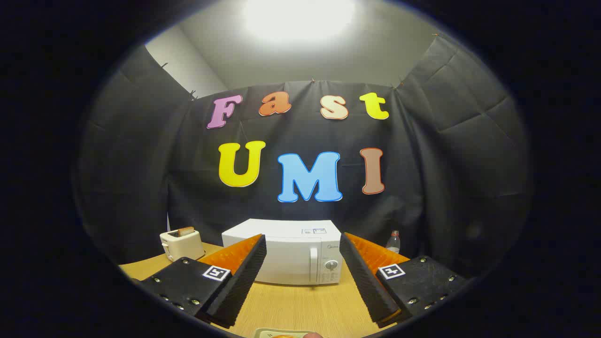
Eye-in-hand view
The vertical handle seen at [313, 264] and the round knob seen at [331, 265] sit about 5.6 centimeters from each other.
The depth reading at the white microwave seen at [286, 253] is 39.1 centimeters.
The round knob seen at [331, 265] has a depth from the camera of 38.0 centimeters.
